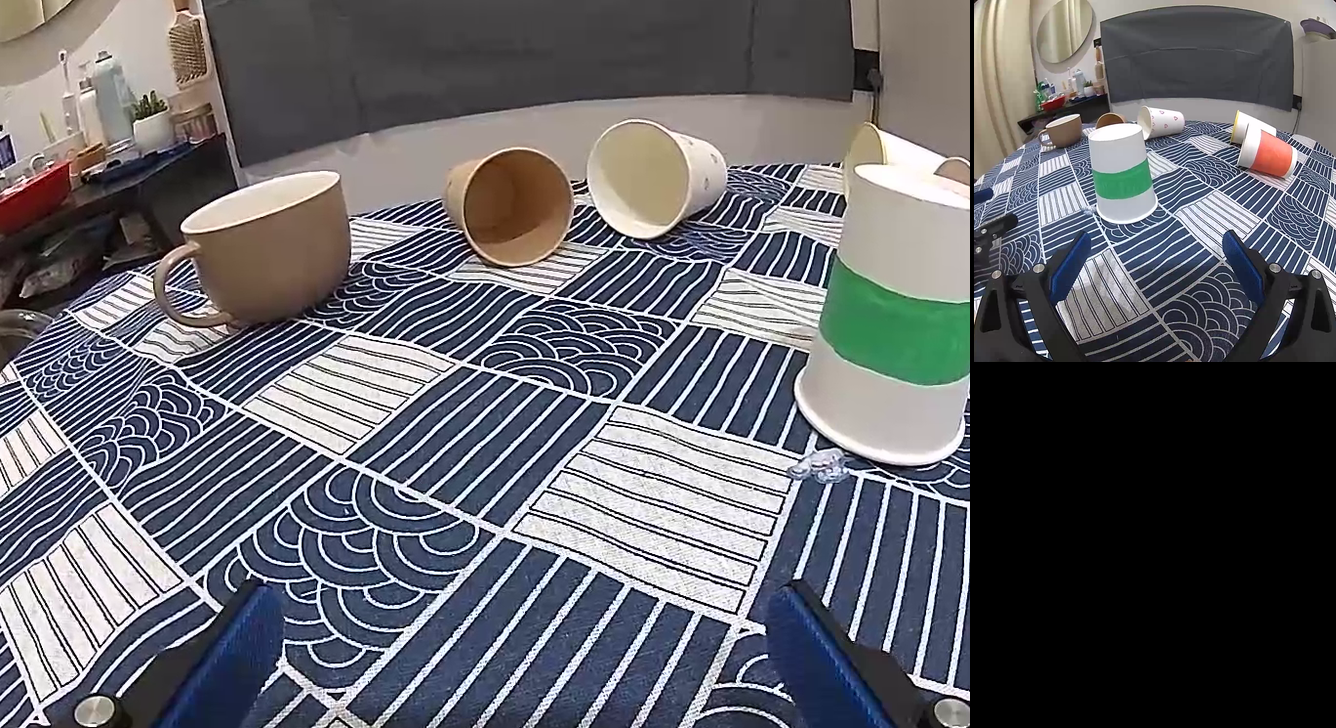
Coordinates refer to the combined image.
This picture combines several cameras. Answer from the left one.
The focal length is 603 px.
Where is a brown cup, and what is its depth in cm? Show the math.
Position in the image: (509, 221)
Endpoints: (458, 227), (571, 188)
Span in pixels = sqrt((571 - 458)^2 + (227 - 188)^2) = 120 px
Physical span: about 7.2 cm
Depth = focal length * physical span / span in pixels = 603 * 7.2 / 120 = 36.2 cm
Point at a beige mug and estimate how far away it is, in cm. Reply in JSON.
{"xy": [266, 260], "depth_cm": 29.0}
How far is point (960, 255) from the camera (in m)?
0.14
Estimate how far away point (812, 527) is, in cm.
16.8
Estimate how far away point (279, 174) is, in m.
0.92
